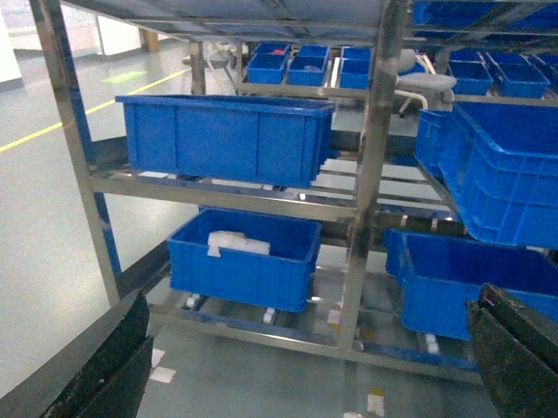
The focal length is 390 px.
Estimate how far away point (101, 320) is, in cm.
8.4
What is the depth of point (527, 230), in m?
0.631
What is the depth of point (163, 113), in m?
0.877
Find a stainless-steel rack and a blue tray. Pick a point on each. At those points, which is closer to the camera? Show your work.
Stainless-steel rack: pixel (255, 9), depth ~ 79.3 cm
Blue tray: pixel (274, 280), depth ~ 109.8 cm
Comparison: 79.3 < 109.8
Closer: stainless-steel rack
